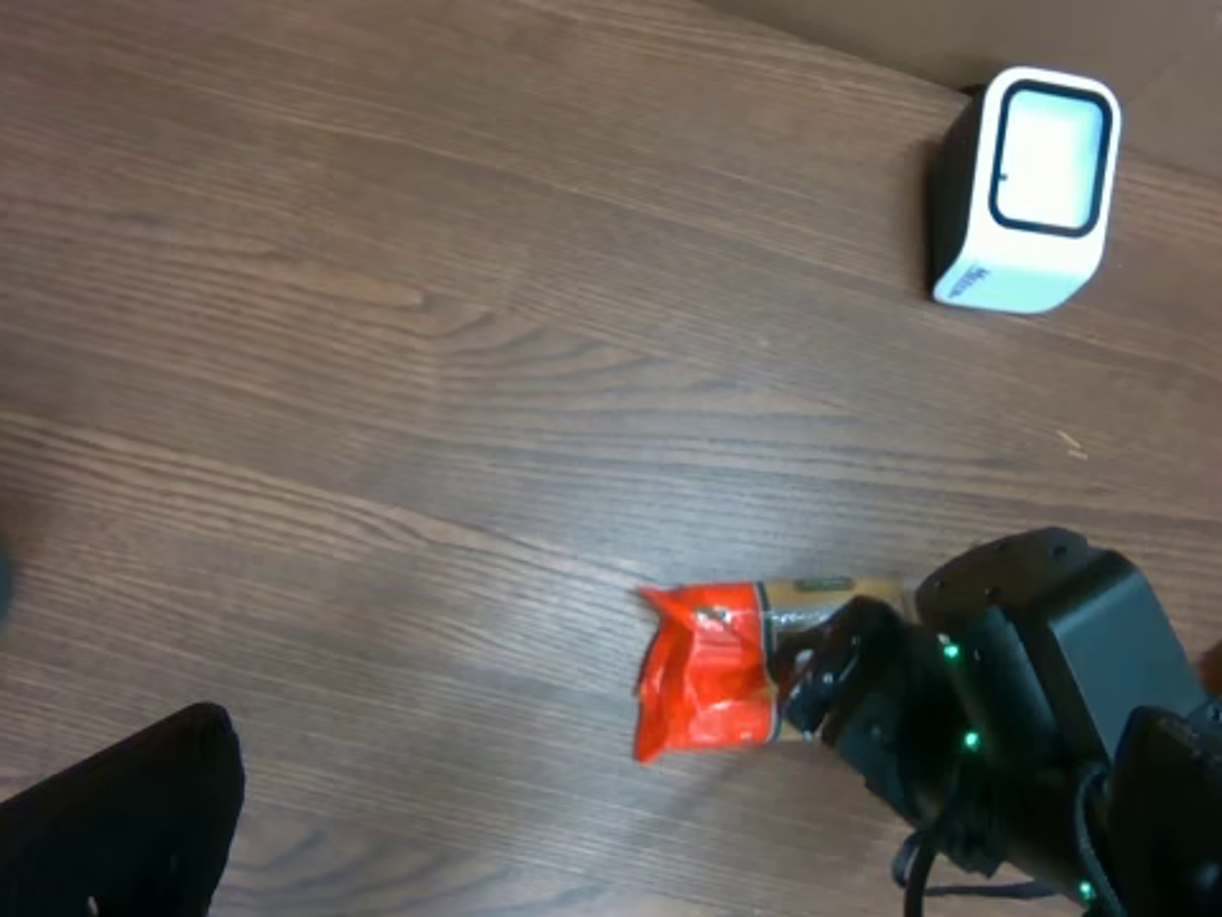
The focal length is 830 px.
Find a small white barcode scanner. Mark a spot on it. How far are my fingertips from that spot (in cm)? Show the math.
Where the fingertips would meet: at (655, 753), depth: about 9.5 cm
Small white barcode scanner: at (1019, 187), depth: about 47.7 cm
Ahead = object depth - fingertip depth = 47.7 - 9.5 = 38.2 cm
Right of the fingertips: about 20.7 cm
Down from the fingertips: about -19.2 cm
Straight-line distance = sqrt(ahead^2 + right^2 + down^2) = sqrt(38.2^2 + 20.7^2 + (-19.2)^2) = 47.5 cm
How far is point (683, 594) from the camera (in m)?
0.45
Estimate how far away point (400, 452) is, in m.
0.45
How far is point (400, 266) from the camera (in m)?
0.47
